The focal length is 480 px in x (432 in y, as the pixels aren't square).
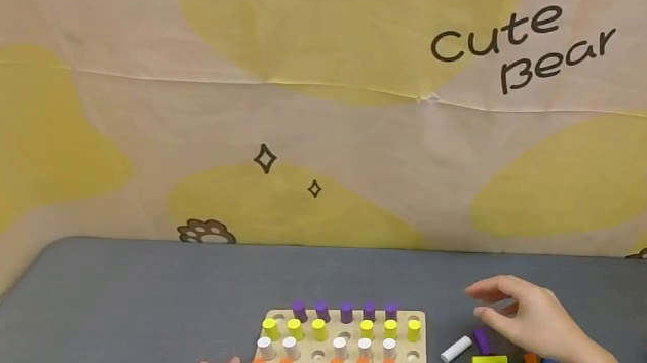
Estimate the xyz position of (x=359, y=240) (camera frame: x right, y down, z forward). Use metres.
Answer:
(0.049, 0.091, 0.682)

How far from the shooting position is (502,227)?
1.991 ft

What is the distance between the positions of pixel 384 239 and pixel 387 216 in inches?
1.95

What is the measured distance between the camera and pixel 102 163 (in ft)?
2.130

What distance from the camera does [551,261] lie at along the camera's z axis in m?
0.646

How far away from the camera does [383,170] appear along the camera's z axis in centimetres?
59.2

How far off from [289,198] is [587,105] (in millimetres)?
378

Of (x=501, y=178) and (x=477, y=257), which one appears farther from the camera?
(x=477, y=257)

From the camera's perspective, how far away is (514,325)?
0.435 m

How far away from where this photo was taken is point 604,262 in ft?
2.065

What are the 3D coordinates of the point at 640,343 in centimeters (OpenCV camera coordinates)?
(38.9, 22.2, 51.4)

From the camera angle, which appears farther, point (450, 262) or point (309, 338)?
point (450, 262)

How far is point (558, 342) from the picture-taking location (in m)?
0.401

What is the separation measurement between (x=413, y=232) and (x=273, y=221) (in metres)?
0.187

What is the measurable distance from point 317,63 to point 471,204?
9.96 inches

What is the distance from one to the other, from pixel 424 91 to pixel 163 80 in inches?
10.21

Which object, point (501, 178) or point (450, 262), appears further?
point (450, 262)

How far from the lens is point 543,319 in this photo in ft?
1.380

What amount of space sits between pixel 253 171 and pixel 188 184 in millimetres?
87

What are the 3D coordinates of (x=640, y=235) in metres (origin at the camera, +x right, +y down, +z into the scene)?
(0.438, 0.079, 0.596)

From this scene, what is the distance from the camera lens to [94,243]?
758 mm
